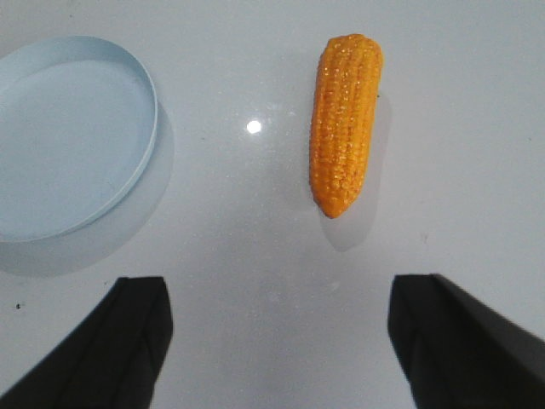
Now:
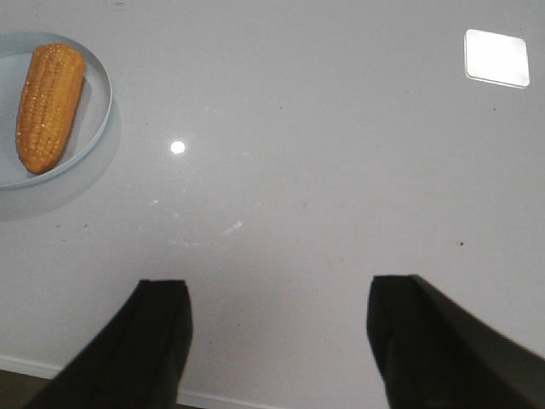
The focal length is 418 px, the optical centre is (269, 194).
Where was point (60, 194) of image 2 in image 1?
[109, 239]
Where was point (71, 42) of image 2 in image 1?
[106, 43]
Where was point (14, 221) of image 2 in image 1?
[60, 278]
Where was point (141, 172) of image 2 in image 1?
[202, 202]
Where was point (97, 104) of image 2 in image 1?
[144, 117]
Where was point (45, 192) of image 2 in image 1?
[92, 237]
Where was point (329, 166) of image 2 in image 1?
[455, 170]
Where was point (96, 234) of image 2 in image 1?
hidden
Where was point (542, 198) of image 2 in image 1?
out of view
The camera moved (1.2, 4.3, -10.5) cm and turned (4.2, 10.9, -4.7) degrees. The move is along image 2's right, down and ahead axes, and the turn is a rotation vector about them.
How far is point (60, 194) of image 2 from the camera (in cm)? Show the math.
Same point in image 1: (109, 239)
Lens distortion: small
With the camera's turn undone = (109, 239) rotated by (-4.2, -10.9, 4.7) degrees = (2, 258)
Shift in y = 258 - 194 = 64 px
Pixels from centre = 258 - 194 = 64 px
Depth = (focal length · move down - pixels from centre · move ahead) / shift = (418 · 4.3 - 64 · (-10.5)) / 64 = (1797.4 - (-672)) / 64 = 2469.4 / 64 = 38.6 cm
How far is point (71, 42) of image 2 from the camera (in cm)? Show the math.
Same point in image 1: (106, 43)
Lens distortion: small
With the camera's turn undone = (106, 43) rotated by (-4.2, -10.9, 4.7) degrees = (25, 47)
Shift in x = 25 - 71 = -46 px
Pixels from centre = 25 - 269 = -244 px
Depth = (focal length · move right - pixels from centre · move ahead) / shift = (418 · 1.2 - (-244) · (-10.5)) / (-46) = (501.6 - 2562) / (-46) = -2060.4 / (-46) = 44.8 cm
